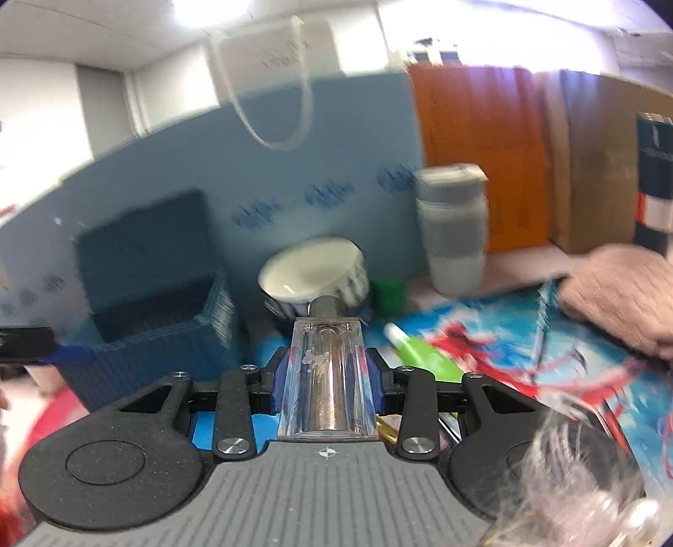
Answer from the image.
> The open blue storage box near (160, 337) vs pixel (549, 157): is the first one nearer the camera? Write 1 for yes and 0 for no.
1
> Guess how far the green tube near (425, 354) is from the lens. Reply in plain English.
The z-distance from the camera to the green tube near (425, 354) is 10.1 inches.
> Any idea how far the open blue storage box near (160, 337) is from the green tube near (425, 354)? Reply in plain English.
The Euclidean distance from the open blue storage box near (160, 337) to the green tube near (425, 354) measures 9.0 inches.
> In this picture, how far from the camera is pixel (465, 251)? Reply in plain English.
The distance between the lens and pixel (465, 251) is 12.4 inches.
> How far does the camera sit from pixel (382, 322)? Reply in plain English.
In camera coordinates, pixel (382, 322) has a depth of 13.4 inches.
> Depth of the small green cap near (389, 293) from the viewer? Reply in plain English.
The estimated depth of the small green cap near (389, 293) from the camera is 13.1 inches.
